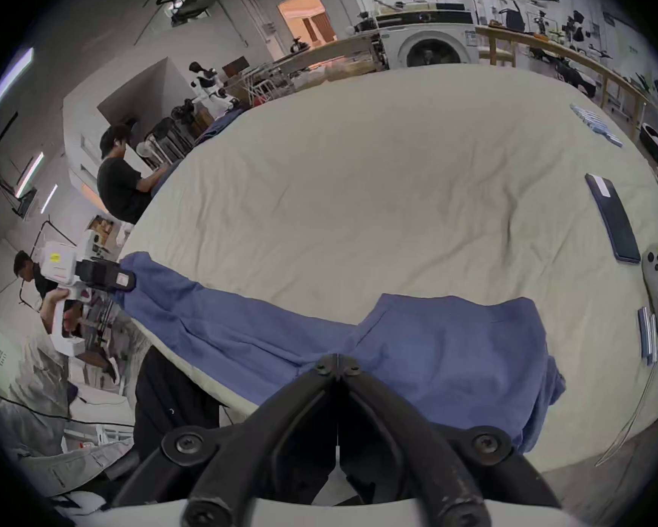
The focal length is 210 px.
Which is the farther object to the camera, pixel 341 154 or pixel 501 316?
pixel 341 154

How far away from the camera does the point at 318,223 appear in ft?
1.037

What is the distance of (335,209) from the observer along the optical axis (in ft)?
1.038

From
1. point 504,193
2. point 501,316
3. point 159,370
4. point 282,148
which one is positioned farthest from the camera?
point 282,148

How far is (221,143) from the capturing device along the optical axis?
29.87 inches

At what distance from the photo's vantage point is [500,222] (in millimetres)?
206

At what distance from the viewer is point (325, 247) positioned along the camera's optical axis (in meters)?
0.291

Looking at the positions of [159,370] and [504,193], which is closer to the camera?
[504,193]

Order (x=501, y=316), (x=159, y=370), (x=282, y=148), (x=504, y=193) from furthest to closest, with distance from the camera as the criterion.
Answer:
(x=282, y=148) > (x=159, y=370) > (x=504, y=193) > (x=501, y=316)

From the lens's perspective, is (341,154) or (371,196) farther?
(341,154)

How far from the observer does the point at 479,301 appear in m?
0.182

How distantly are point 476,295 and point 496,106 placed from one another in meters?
0.476

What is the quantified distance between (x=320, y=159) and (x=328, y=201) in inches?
5.20

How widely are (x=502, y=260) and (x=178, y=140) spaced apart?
5579mm

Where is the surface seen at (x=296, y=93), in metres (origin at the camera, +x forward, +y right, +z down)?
(0.819, -0.163, -0.814)

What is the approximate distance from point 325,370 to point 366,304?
14.9 cm

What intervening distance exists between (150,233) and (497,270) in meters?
0.943

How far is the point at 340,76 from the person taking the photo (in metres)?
1.272

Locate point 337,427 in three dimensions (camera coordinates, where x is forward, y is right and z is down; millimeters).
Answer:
(82, 4, 77)

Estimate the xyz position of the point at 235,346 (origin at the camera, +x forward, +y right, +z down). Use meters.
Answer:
(0.243, -0.119, 0.104)

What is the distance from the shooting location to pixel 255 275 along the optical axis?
31.5cm

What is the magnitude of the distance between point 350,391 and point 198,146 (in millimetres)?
1344

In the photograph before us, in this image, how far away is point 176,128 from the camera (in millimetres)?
3328
